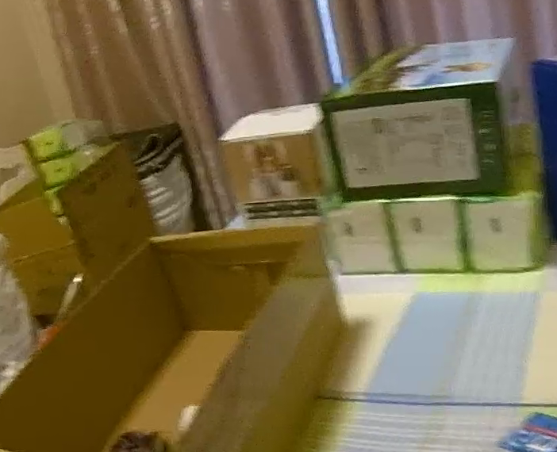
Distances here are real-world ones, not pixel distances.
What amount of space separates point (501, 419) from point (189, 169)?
1.62 metres

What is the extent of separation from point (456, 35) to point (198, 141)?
0.87 meters

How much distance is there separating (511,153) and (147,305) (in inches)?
17.42

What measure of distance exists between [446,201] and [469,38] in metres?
1.04

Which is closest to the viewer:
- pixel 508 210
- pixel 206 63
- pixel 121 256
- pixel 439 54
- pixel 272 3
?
pixel 508 210

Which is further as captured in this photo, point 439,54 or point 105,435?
point 439,54

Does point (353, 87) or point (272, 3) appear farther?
point (272, 3)

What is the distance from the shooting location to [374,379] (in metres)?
0.55

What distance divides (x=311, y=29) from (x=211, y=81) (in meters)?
0.37

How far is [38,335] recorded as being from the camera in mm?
1360

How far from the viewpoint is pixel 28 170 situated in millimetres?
1726

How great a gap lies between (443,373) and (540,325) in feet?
0.38

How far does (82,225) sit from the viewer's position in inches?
55.55

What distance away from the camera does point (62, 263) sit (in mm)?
1393

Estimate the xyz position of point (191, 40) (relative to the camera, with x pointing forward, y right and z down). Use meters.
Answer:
(1.824, -0.291, -0.591)

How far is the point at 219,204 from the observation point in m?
2.01

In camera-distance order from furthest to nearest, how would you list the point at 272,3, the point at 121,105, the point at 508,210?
1. the point at 121,105
2. the point at 272,3
3. the point at 508,210

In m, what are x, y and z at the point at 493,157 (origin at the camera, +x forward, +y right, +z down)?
(0.606, 0.226, -0.078)

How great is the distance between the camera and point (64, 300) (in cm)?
140.7

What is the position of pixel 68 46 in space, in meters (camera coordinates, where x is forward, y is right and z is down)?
(2.044, -0.791, -0.673)

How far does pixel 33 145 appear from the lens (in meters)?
1.67

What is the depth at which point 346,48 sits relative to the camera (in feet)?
5.40

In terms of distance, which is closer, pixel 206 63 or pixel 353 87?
pixel 353 87
